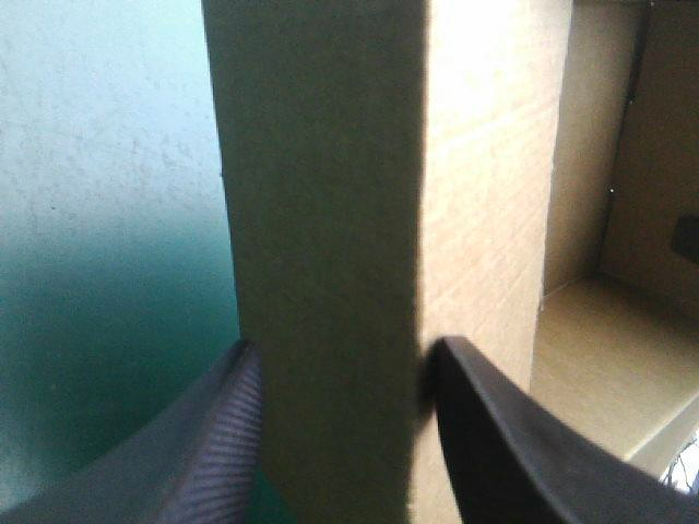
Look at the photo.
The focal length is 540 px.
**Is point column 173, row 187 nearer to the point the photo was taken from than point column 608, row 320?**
no

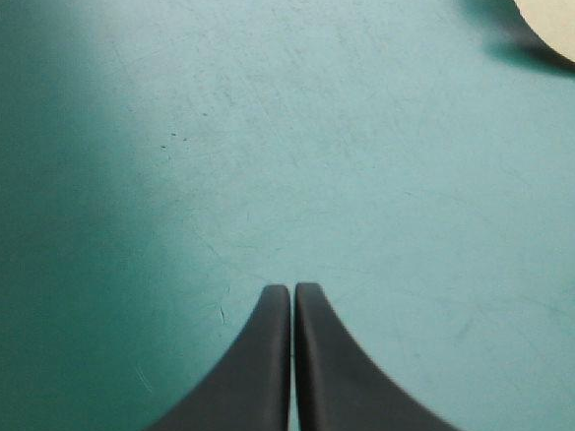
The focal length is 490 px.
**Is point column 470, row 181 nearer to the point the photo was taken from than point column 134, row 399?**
no

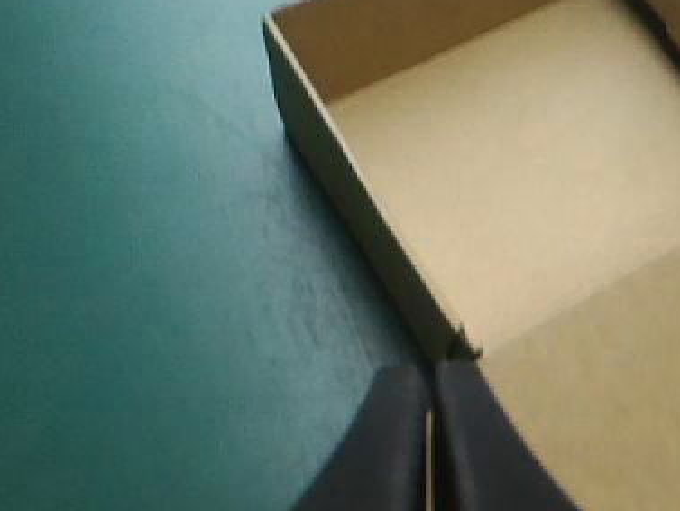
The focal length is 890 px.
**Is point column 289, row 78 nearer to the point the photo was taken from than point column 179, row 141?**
yes

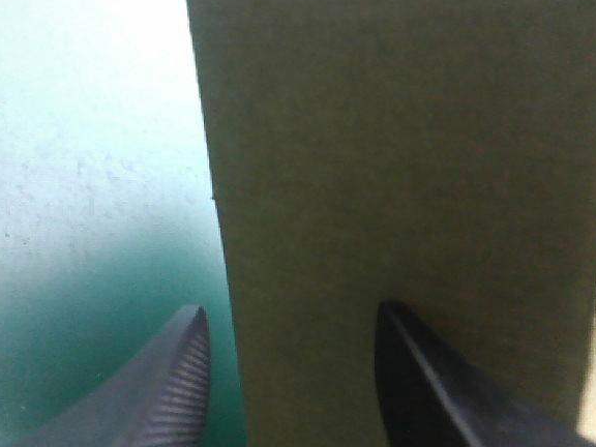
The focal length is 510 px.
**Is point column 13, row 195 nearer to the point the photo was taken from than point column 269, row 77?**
no

